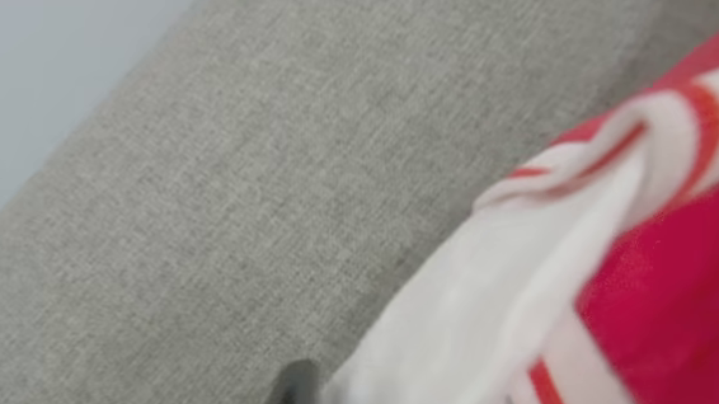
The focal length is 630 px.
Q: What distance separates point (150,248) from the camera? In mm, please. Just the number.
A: 177
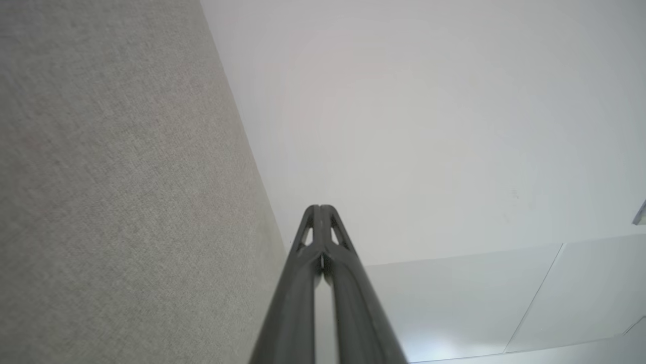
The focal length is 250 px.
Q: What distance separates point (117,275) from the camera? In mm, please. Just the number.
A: 155
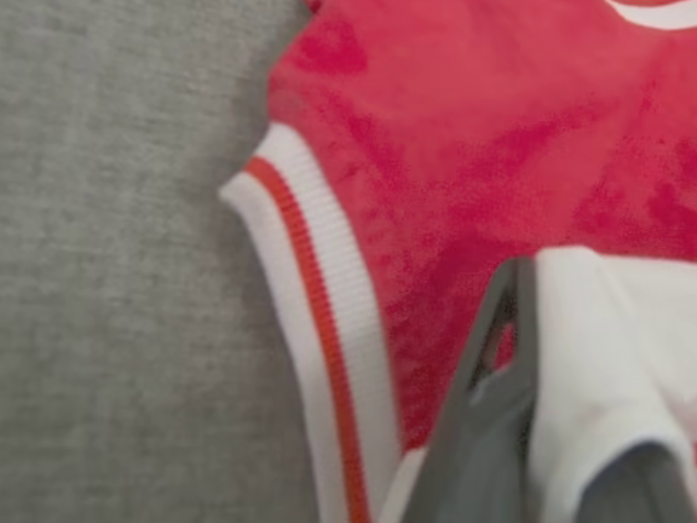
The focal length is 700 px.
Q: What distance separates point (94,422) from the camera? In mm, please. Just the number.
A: 112
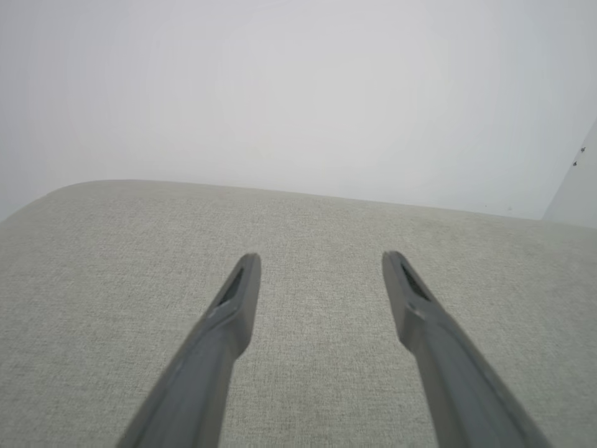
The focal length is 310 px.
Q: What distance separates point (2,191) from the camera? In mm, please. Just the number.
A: 669
